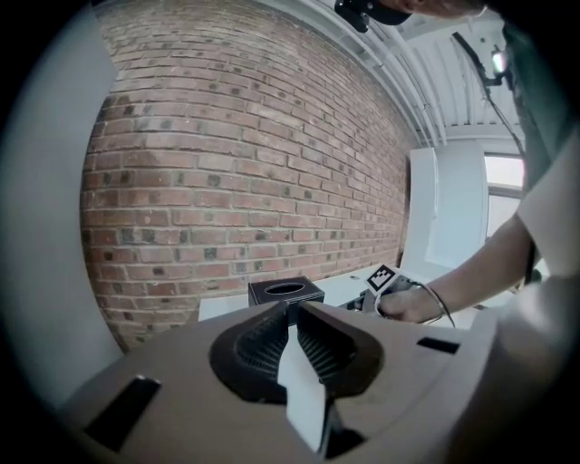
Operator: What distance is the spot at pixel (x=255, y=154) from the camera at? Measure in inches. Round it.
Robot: Roughly 17 inches.
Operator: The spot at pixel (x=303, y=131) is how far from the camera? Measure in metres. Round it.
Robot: Roughly 0.50 metres.
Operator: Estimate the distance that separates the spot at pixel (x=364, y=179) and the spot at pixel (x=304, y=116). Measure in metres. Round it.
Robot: Roughly 0.52 metres.
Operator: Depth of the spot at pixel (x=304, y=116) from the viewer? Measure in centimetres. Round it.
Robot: Roughly 49 centimetres.
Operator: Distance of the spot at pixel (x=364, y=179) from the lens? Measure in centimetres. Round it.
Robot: Roughly 76 centimetres.
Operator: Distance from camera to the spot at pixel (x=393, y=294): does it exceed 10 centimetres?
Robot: Yep.
